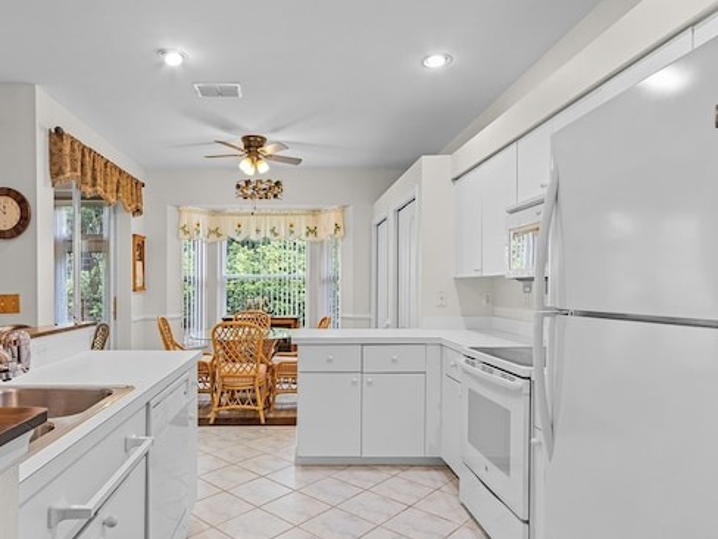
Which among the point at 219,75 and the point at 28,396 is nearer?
the point at 28,396

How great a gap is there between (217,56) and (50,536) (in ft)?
8.90

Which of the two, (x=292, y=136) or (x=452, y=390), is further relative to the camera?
(x=292, y=136)

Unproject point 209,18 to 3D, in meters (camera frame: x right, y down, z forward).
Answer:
(-0.77, -1.29, 2.52)

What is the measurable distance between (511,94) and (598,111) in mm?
2441

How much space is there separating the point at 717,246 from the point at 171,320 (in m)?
5.87

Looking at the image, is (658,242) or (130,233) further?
(130,233)

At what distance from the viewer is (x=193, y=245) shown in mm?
6955

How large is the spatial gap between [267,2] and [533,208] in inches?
64.8

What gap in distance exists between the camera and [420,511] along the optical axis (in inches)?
105

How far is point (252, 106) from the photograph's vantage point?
3.81m

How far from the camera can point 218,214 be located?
274 inches

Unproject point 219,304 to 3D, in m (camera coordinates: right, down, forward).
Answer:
(-2.18, 0.54, 7.60)

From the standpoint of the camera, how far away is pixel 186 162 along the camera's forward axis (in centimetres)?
556

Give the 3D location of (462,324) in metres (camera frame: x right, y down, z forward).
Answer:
(0.81, 0.43, 3.88)

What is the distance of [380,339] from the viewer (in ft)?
10.9

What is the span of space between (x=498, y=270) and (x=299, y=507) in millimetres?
1786

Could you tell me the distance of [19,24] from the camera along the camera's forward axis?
257cm

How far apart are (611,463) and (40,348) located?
2.19 m

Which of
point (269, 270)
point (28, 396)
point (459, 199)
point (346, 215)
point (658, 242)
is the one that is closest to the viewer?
point (658, 242)

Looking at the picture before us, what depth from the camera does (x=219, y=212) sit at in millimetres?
7049

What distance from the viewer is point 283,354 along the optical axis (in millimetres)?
5803

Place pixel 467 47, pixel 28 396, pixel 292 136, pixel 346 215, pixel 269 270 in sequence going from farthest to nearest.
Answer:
1. pixel 269 270
2. pixel 346 215
3. pixel 292 136
4. pixel 467 47
5. pixel 28 396
